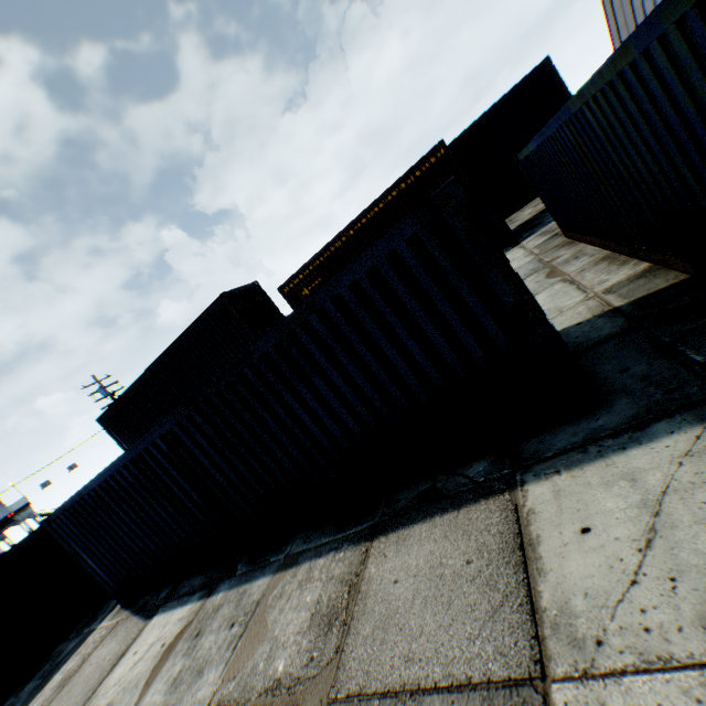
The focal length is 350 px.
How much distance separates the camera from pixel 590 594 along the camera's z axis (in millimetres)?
2496

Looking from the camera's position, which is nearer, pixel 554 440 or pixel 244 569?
pixel 554 440

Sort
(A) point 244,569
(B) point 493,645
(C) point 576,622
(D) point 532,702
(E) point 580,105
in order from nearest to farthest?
(D) point 532,702, (C) point 576,622, (B) point 493,645, (E) point 580,105, (A) point 244,569

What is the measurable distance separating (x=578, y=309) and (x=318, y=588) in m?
6.24

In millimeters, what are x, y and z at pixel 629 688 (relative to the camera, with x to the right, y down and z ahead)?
(1551, 1885, 1981)

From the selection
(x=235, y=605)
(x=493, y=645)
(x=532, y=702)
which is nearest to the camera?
(x=532, y=702)

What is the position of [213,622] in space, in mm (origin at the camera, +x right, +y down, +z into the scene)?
(-2183, 4220, 5523)

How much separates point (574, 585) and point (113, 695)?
7.31 metres

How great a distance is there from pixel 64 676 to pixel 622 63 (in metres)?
14.1

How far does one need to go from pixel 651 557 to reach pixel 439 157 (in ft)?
60.3

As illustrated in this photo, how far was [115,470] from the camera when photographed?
288 inches

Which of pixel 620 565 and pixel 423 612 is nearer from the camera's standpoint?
pixel 620 565

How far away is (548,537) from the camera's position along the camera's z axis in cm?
306

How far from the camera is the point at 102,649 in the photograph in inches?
300

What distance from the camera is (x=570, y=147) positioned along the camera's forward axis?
20.6 feet

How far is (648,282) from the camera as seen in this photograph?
221 inches

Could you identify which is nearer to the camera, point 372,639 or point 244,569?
point 372,639

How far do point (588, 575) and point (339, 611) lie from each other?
8.66ft

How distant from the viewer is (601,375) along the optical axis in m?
4.43

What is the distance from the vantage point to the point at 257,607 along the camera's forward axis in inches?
200

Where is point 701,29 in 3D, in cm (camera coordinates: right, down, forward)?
(252, -235, 256)

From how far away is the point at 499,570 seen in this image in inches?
122

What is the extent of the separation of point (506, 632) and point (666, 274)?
572 centimetres
